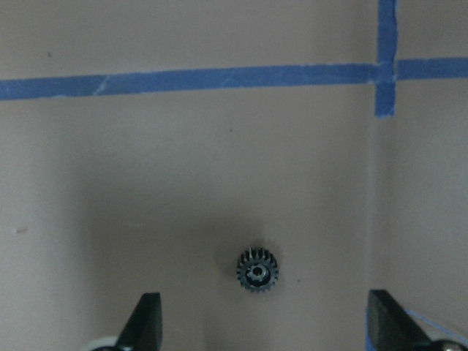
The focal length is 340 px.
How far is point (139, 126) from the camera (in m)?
0.171
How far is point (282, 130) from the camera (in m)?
0.171
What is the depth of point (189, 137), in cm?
17.2
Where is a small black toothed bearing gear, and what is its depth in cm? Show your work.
Pixel: (257, 265)
Edge pixels: (257, 247), (257, 291)
Size in the image = 291 − 247 = 44 px
Actual size ≈ 2.3 cm
Depth = focal length × actual size ÷ size in the image = 340 × 2.3 ÷ 44 = 17.8 cm
